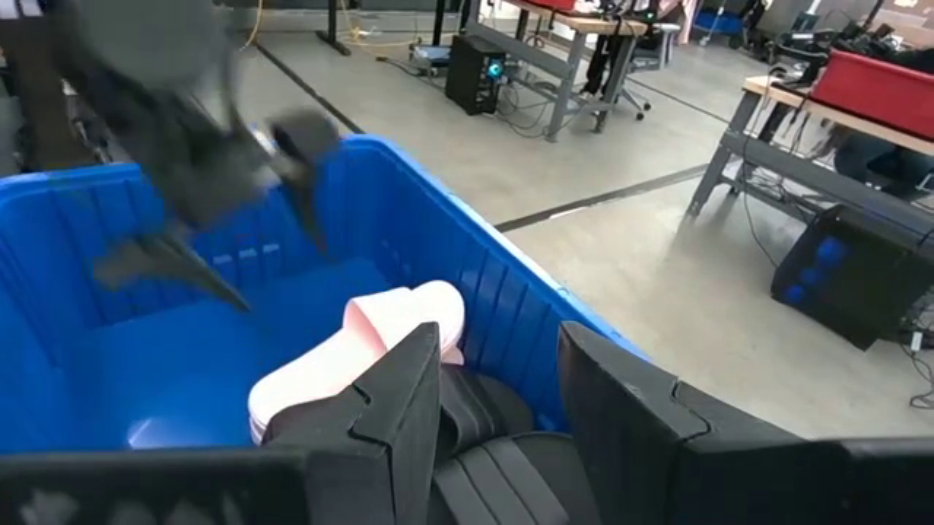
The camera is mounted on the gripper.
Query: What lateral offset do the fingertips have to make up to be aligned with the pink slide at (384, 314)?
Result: 9.4 centimetres left, approximately.
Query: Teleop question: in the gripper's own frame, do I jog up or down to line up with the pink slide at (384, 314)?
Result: It's down in the gripper's frame.
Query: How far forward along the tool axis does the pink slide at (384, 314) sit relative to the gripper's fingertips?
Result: 34.9 centimetres more.
